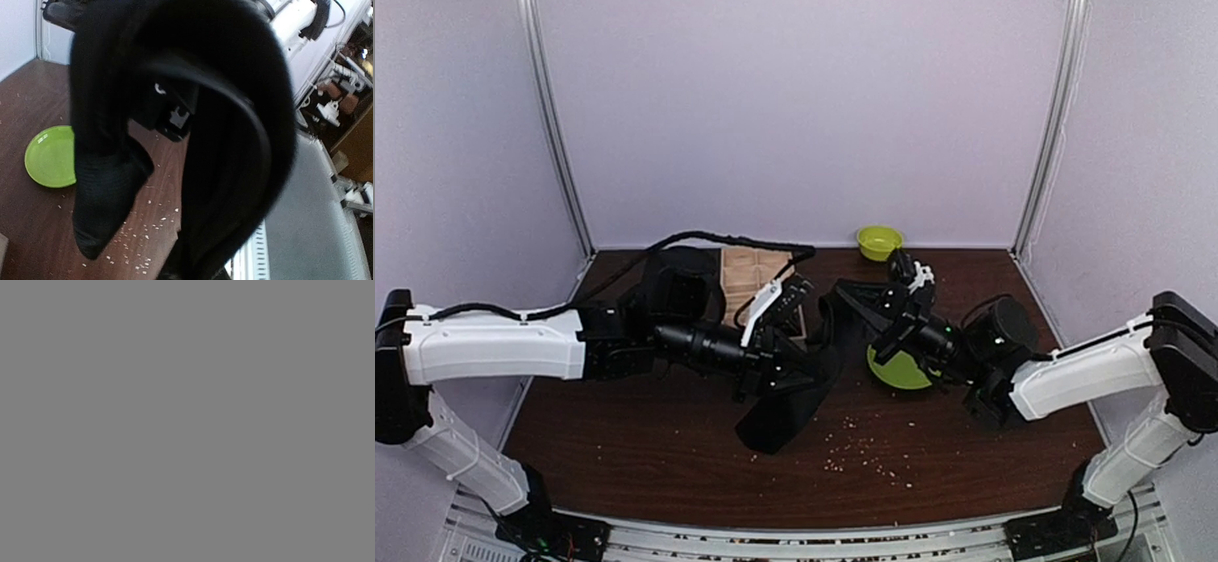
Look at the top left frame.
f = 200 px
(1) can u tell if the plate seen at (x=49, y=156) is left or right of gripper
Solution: left
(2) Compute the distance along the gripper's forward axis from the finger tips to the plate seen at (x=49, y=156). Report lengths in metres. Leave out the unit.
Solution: 0.221
